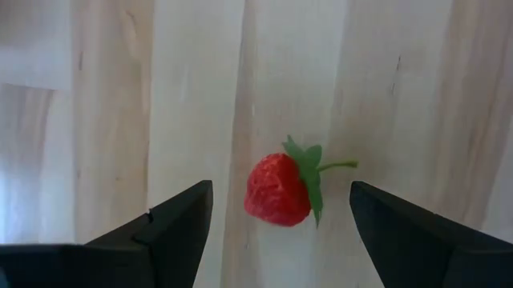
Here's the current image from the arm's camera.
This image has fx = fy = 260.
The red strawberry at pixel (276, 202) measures 3.1cm across.
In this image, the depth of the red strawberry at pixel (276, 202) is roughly 12.2cm.
